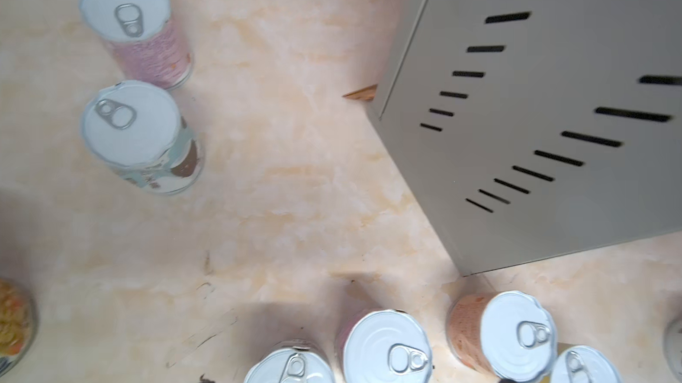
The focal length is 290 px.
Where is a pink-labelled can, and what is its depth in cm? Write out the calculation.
Location: (127, 14)
Opposite edges: (110, 53), (170, 8)
Apparent span = √((170 − 110)² + (53 − 8)²) = 75 px
Real span ≈ 6.7 cm
Distance = focal length × real span / apparent span = 290 × 6.7 / 75 = 25.9 cm
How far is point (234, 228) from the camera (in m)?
0.29
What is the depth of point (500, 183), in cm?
21.7
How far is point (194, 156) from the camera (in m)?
0.28
